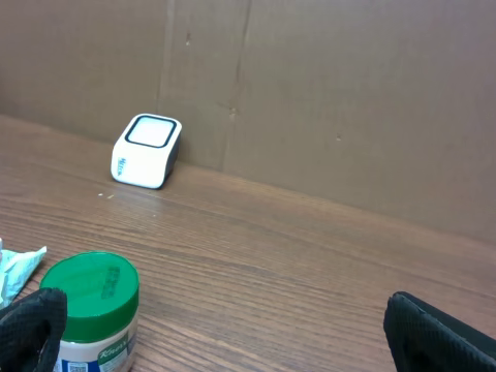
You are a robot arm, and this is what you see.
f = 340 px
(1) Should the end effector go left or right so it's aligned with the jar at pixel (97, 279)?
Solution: left
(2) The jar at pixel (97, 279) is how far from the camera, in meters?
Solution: 0.237 m
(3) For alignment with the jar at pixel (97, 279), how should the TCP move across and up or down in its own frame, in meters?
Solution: 0.092 m to the left, 0.088 m down
